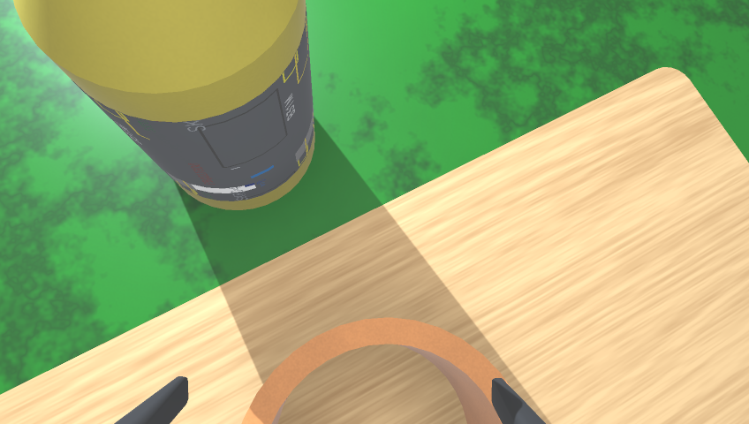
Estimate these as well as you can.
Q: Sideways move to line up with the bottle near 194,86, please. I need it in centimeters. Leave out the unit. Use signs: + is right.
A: -3.0
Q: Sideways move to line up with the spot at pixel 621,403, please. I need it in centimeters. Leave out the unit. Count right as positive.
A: +11.1
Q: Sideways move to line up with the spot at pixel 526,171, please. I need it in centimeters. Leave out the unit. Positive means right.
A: +7.8
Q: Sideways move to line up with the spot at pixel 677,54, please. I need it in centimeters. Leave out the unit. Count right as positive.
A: +16.2
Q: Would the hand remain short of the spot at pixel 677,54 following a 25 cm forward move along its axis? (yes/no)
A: no
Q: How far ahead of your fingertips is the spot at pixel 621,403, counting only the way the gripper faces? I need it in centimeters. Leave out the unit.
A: 7.1
